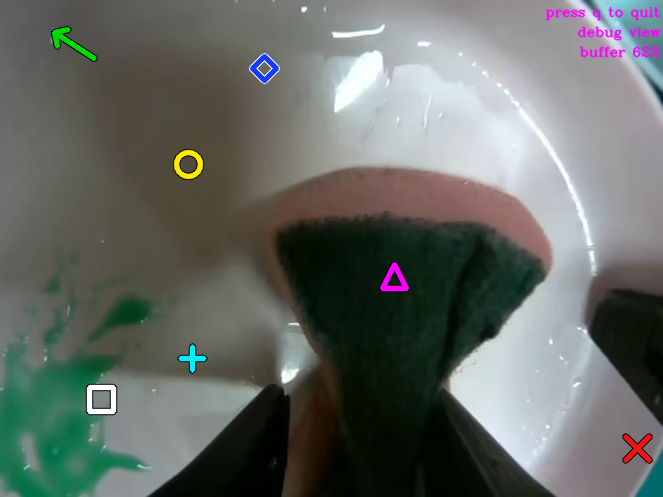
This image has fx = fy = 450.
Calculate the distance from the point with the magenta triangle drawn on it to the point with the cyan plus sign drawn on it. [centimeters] 4.9
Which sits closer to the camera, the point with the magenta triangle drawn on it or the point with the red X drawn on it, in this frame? point with the magenta triangle drawn on it
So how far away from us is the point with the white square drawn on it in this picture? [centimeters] 9.7
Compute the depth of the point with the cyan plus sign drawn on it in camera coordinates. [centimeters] 9.8
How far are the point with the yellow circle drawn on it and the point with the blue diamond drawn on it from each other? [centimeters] 2.3
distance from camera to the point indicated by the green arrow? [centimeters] 7.6
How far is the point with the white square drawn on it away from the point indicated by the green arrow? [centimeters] 7.1
